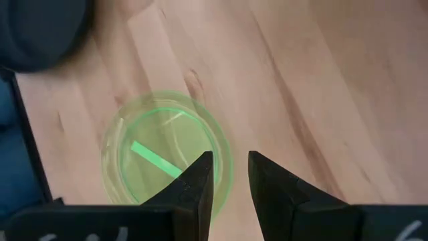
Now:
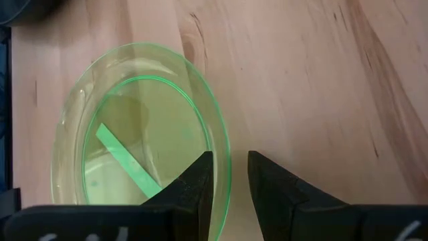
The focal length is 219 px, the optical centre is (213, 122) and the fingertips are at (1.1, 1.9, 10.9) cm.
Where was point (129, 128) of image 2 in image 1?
[157, 141]
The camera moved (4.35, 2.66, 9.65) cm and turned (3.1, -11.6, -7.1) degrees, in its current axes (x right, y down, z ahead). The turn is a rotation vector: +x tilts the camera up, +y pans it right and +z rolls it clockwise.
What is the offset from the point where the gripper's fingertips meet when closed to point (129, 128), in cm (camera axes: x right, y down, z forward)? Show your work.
Same point in image 1: (157, 141)
Lens distortion: small
Corrected for the turn = (157, 141) rotated by (-3.1, 11.6, 7.1) degrees = (200, 148)
Disparity in x = 200 − 129 = 71 px
Pixels from centre = 200 − 213 = -13 px
Depth = (focal length × move right − pixels from centre × move ahead) ÷ disparity = (219 × 4.35 − (-13) × 9.65) ÷ 71 = (952.65 − (-125.45)) ÷ 71 = 1078.1 ÷ 71 = 15.2 cm
Right of the camera = (x − centre x) × depth ÷ focal length = (129 − 213) × 15.2 ÷ 219 = -5.8 cm
Down from the camera = (y − centre y) × depth ÷ focal length = (128 − 122) × 15.2 ÷ 219 = 0.4 cm
Offset = (right, down, depth) − fingertips = (-5.8, 0.4, 15.2) − (1.1, 1.9, 10.9) = (-6.9, -1.5, 4.3) cm
If I closed now, would that point be between the fingertips? no
